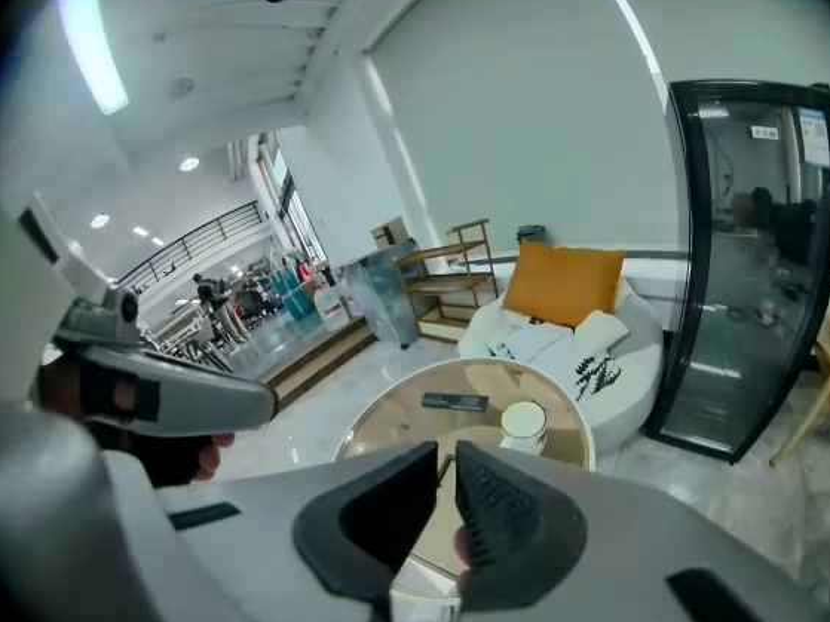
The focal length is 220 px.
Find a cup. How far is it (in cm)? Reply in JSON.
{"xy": [523, 423], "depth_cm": 33.3}
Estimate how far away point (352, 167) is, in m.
1.665
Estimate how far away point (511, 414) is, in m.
0.356
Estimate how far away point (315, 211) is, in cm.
257.0
